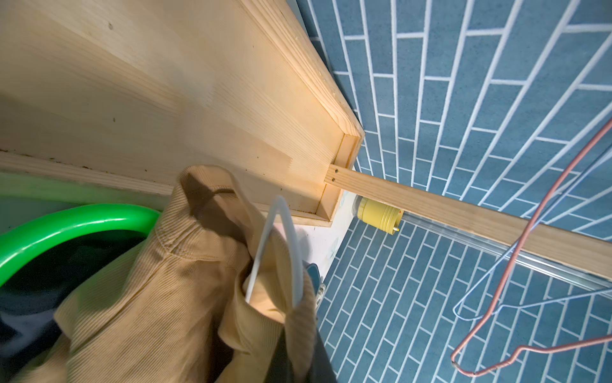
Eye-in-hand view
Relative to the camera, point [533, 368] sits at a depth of 58.4 cm.
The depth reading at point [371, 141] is 53.7 cm.
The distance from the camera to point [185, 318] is 14.8 cm.
